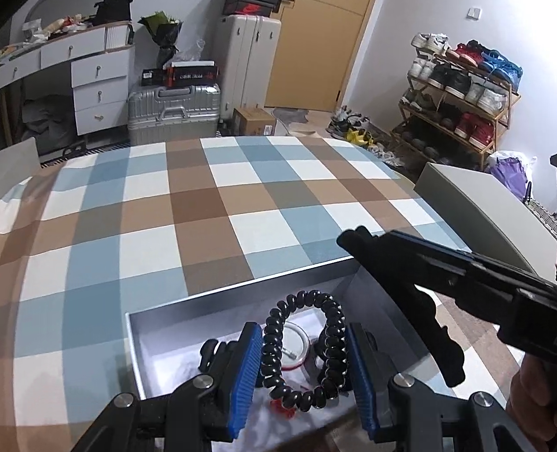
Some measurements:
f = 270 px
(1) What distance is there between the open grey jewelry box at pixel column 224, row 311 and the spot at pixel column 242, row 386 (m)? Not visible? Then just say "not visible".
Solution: ~0.099 meters
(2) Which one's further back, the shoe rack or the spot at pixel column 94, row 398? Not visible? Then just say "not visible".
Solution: the shoe rack
